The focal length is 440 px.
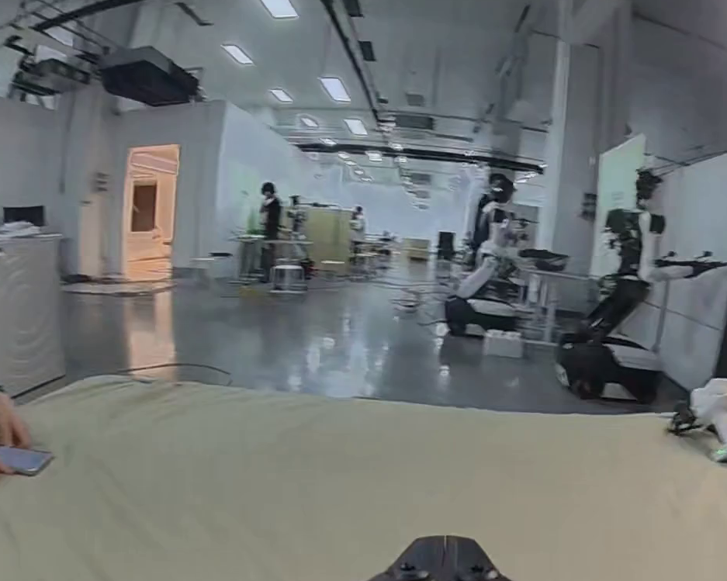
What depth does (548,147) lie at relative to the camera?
229.38 inches

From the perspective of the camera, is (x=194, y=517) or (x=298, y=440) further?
(x=298, y=440)

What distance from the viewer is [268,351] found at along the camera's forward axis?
3357mm

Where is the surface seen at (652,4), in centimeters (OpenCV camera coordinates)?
(387.2, -445.8, 466.0)

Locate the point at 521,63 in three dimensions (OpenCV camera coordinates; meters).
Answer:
(2.367, -3.803, 6.313)

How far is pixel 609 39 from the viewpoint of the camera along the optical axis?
17.014 feet

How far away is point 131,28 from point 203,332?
5855mm

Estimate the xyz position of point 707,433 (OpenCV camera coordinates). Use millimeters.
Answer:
(850, 338, 821)

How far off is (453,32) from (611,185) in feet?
14.133

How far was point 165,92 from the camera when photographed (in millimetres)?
6363

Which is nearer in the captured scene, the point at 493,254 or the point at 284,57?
the point at 493,254

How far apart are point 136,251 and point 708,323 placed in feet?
25.055

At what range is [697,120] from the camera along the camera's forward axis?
225.18 inches

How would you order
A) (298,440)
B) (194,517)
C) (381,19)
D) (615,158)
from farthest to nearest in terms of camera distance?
(381,19)
(615,158)
(298,440)
(194,517)

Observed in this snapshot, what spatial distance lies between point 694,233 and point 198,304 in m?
5.055

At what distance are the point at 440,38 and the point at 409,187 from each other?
105.43 inches

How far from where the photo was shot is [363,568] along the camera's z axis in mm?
452

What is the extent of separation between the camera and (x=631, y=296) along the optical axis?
241.6 centimetres

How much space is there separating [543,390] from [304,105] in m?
6.795

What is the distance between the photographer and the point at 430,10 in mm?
6180

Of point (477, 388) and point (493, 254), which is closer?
point (477, 388)

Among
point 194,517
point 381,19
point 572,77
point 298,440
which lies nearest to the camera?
point 194,517

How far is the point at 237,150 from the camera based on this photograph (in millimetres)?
6898
